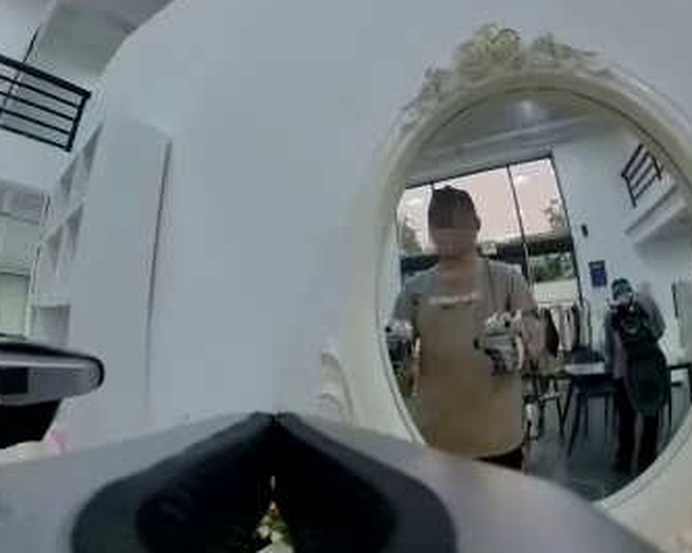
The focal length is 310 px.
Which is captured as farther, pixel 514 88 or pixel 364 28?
pixel 364 28

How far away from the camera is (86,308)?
2.313 ft

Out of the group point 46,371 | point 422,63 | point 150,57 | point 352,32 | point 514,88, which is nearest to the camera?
point 46,371

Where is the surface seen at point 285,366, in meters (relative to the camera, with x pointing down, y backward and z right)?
(0.172, -0.578, -0.110)

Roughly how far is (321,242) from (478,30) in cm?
44.7

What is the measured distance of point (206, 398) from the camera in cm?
68.0

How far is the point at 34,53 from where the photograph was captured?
7.742ft

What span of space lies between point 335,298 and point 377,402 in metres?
0.185

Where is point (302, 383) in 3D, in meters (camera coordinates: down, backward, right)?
(0.195, -0.553, -0.074)

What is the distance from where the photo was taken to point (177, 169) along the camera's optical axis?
93.0 cm

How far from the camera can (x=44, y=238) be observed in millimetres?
1073

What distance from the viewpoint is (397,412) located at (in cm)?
44.0

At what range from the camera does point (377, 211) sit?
492 mm

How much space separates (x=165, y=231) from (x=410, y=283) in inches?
32.04

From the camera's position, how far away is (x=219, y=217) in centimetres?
76.1

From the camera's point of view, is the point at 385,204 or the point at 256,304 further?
the point at 256,304

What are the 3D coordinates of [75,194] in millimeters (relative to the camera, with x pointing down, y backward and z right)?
(-299, -858, -974)

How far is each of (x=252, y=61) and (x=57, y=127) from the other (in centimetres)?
303.8

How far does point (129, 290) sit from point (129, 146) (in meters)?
0.506

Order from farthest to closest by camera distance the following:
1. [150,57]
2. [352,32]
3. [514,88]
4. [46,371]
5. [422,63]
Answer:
[150,57] > [352,32] > [422,63] > [514,88] > [46,371]

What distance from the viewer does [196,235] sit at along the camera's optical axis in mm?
801

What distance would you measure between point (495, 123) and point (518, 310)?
279 millimetres

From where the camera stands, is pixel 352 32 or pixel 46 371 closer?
pixel 46 371
